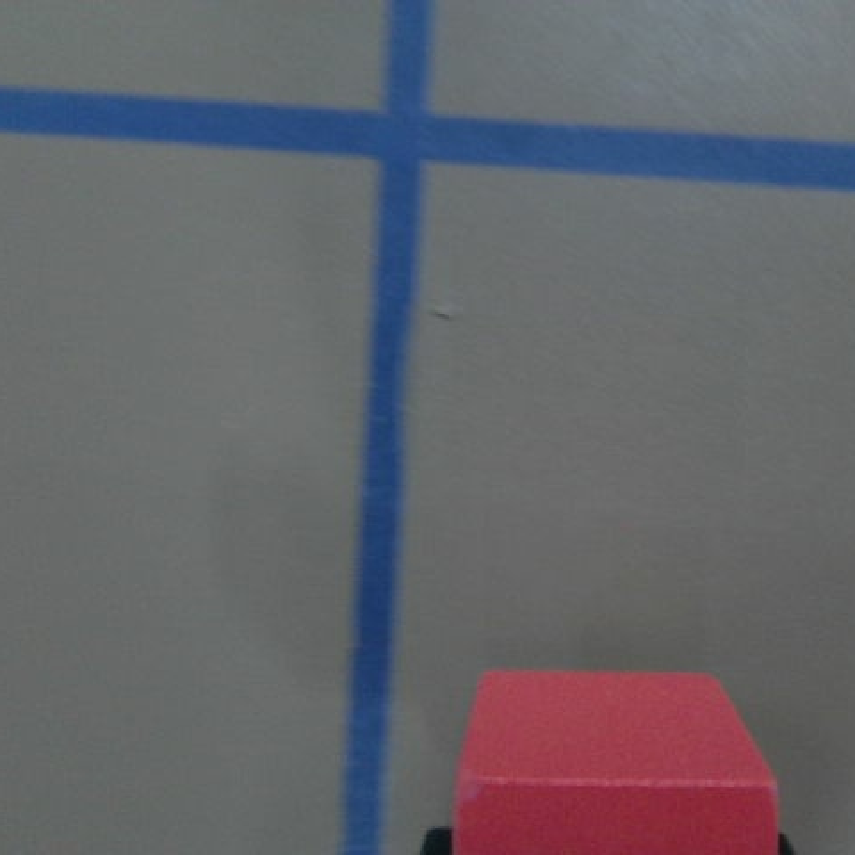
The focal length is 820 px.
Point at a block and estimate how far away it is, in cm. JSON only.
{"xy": [583, 761], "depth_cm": 13.3}
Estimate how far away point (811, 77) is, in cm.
20.1
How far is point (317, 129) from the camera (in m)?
0.20
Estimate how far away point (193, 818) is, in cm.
21.2
